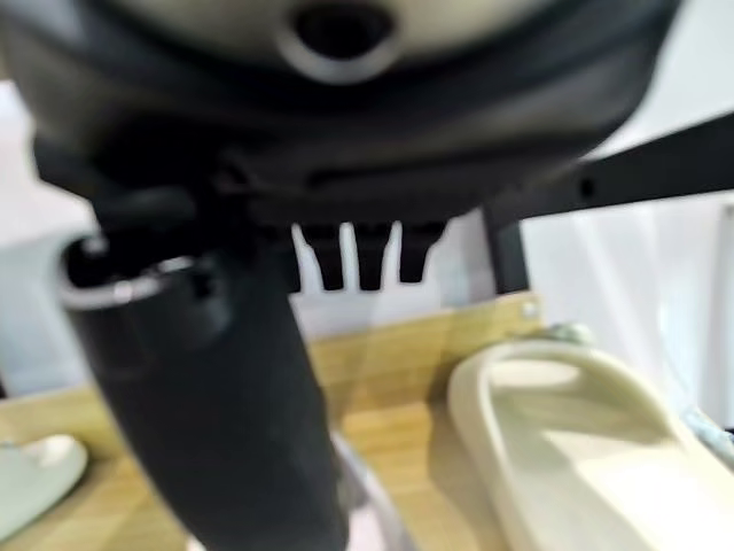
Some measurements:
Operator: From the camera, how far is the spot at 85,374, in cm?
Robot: Its depth is about 37 centimetres.
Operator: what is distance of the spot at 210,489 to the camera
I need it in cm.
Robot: Approximately 7 centimetres.
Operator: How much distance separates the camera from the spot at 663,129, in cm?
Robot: I'd say 26 centimetres.
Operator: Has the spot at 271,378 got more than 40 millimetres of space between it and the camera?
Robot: yes
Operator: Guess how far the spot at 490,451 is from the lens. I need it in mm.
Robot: That's 179 millimetres.
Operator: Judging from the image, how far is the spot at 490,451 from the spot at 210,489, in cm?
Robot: It's about 15 centimetres.
